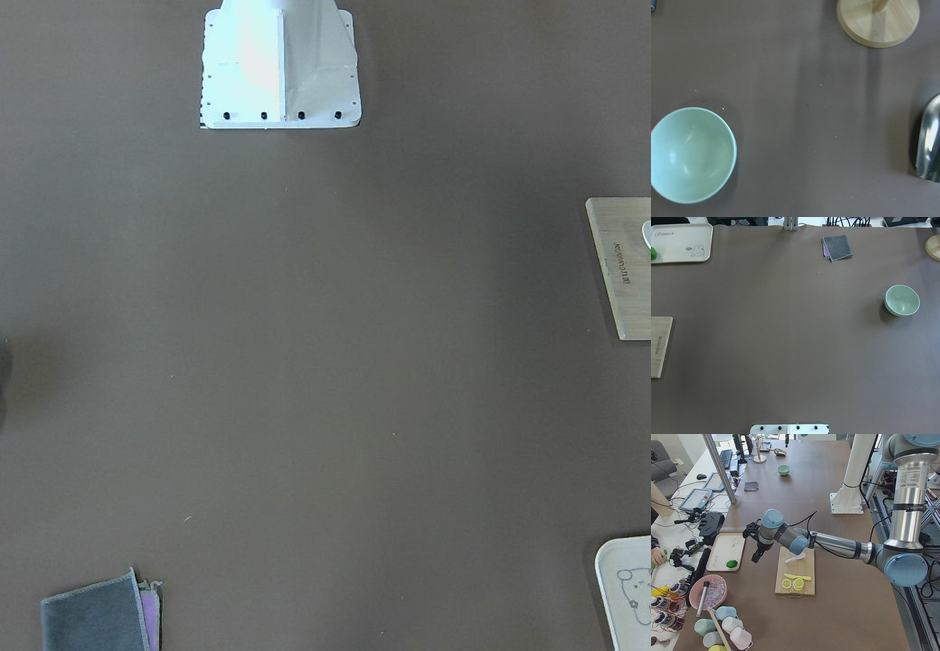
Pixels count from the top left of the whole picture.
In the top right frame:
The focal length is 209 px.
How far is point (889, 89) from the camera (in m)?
0.364
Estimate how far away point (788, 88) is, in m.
0.370
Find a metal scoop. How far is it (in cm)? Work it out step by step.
Location: (929, 140)
Edge pixels: (927, 104), (927, 180)
Span in the image = 180 - 104 = 76 px
Real span ≈ 11.9 cm
Distance from the camera = focal length * real span / span in the image = 209 * 11.9 / 76 = 32.7 cm
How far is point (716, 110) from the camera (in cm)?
36.8
